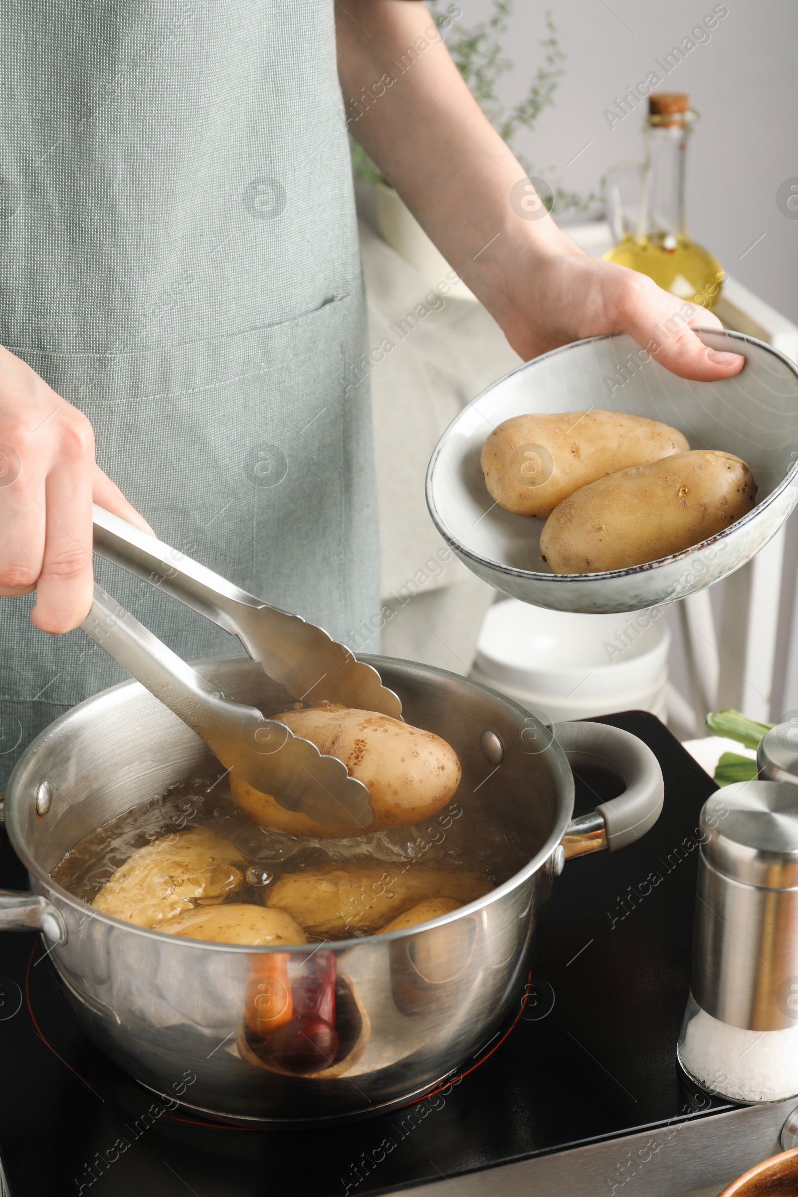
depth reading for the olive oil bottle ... 1.168 m.
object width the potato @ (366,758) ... 0.051 m.
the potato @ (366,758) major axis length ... 0.096 m.
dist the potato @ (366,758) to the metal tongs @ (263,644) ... 0.071 m.
